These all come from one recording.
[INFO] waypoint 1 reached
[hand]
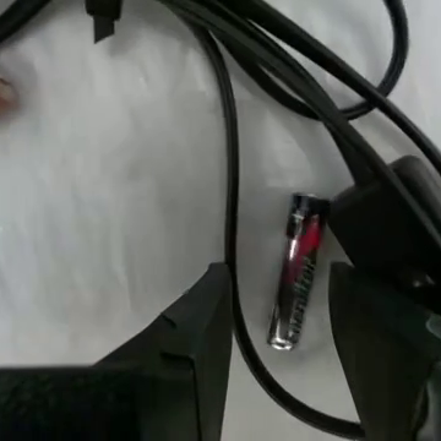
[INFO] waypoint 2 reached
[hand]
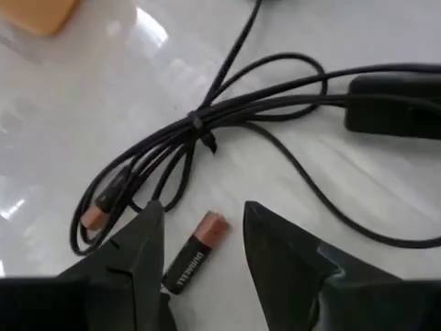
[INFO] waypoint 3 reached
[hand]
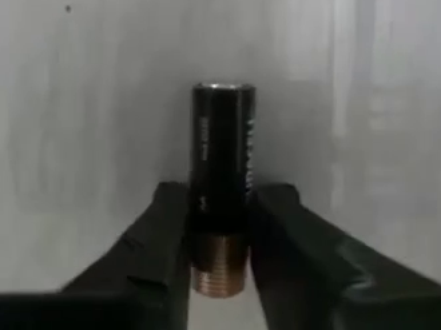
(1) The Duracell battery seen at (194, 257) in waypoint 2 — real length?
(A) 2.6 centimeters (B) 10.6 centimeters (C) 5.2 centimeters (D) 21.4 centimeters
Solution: C
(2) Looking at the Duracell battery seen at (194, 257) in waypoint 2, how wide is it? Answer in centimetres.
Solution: 1.4 centimeters.
